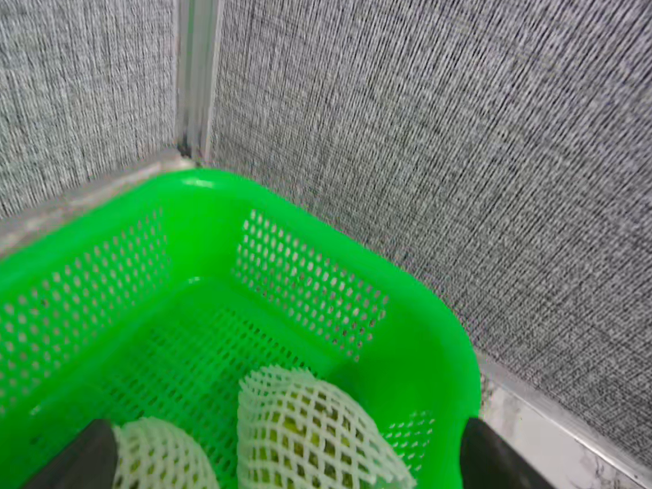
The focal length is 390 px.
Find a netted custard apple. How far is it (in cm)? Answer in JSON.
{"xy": [306, 458], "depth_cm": 18.7}
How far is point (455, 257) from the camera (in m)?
0.408
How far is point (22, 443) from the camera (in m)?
0.237
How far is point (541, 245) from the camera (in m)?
0.356
